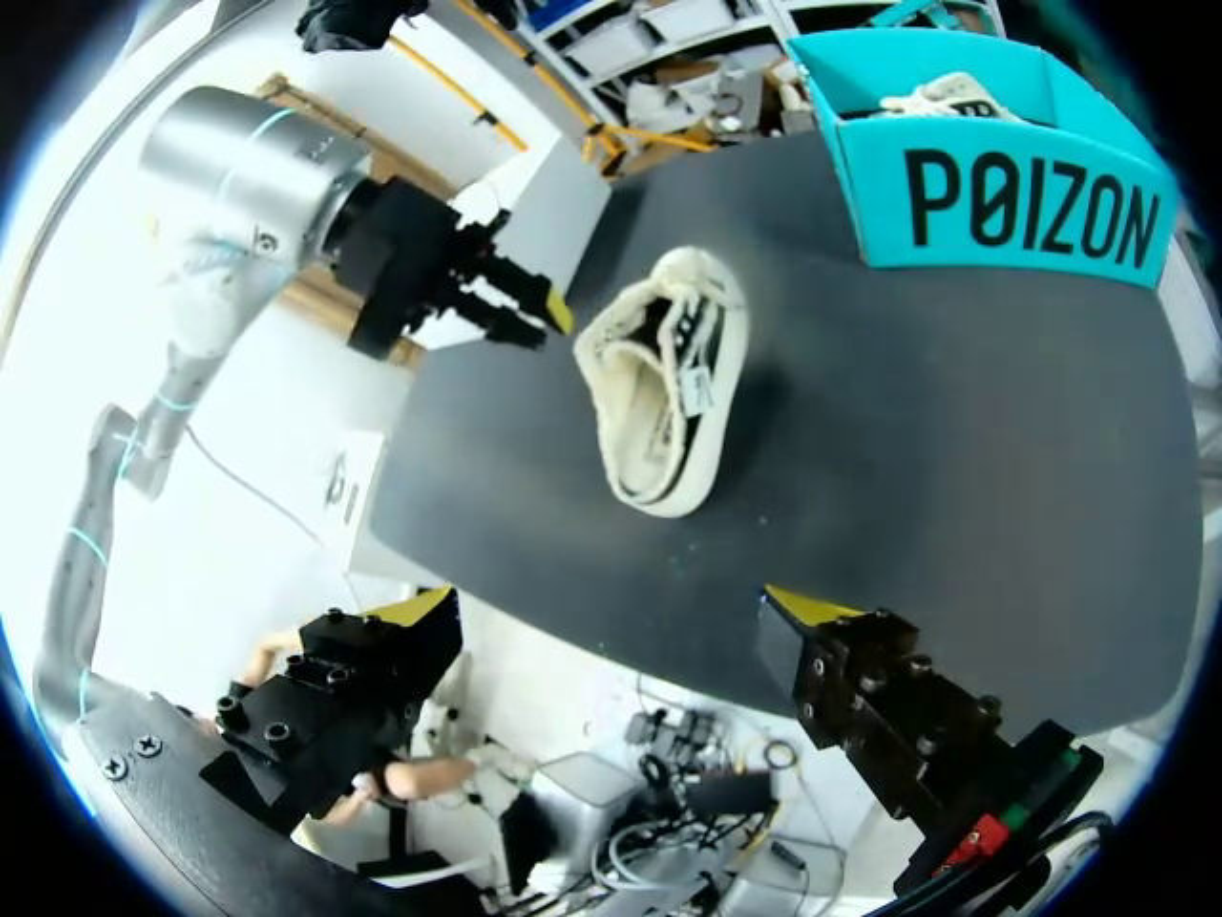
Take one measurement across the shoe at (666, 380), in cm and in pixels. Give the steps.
True span ≈ 12.9 cm
Edges: (577, 358), (731, 396)
Apparent span = √((731 - 577)² + (396 - 358)²) = 159 px
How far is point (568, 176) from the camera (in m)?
0.50
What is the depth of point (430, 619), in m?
0.09
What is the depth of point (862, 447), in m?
0.26
